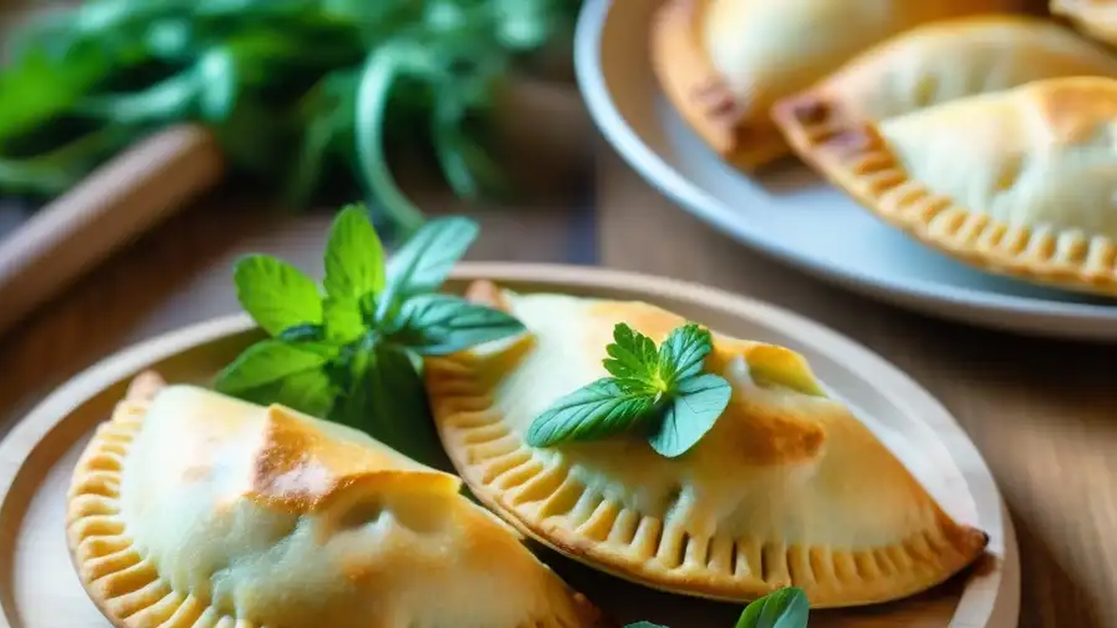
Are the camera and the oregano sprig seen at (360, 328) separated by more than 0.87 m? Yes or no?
no
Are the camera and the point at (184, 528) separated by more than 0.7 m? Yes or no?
no
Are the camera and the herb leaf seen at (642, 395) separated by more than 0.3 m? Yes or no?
yes
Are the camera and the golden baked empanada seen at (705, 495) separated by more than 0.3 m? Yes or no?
yes
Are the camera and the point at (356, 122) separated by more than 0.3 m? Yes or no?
yes
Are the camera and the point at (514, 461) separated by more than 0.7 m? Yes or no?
no
